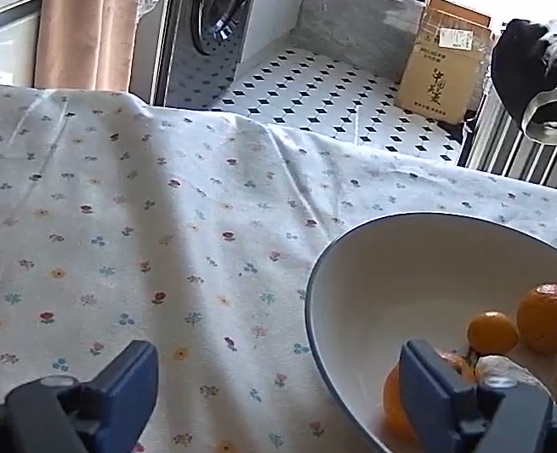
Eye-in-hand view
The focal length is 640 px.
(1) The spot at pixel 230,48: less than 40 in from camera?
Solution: No
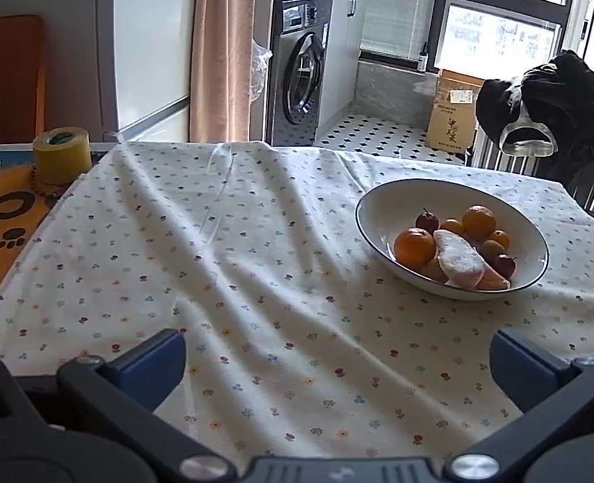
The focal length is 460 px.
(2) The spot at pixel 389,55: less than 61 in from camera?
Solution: No
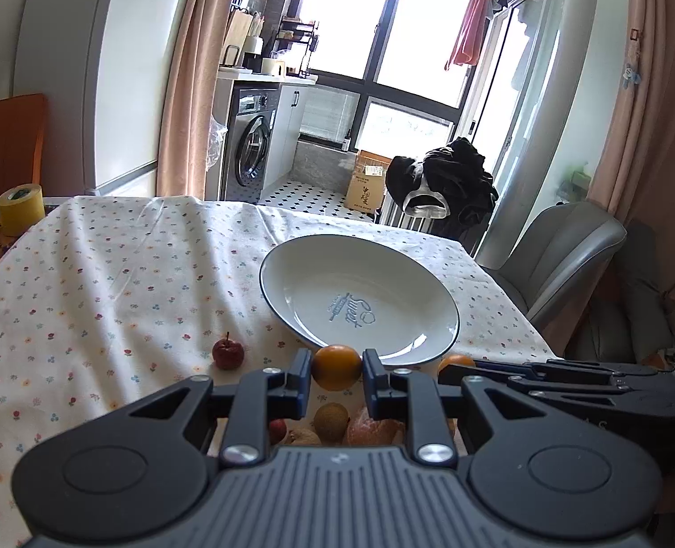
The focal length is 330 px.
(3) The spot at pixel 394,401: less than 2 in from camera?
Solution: No
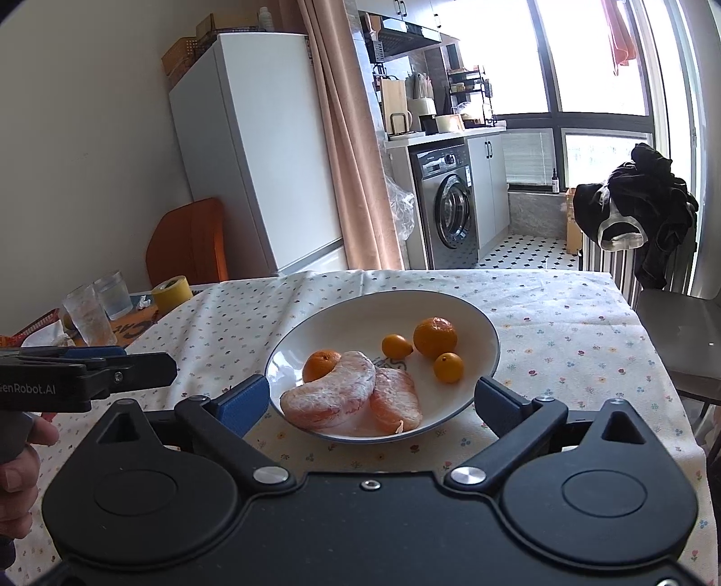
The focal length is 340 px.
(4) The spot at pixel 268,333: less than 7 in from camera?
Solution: No
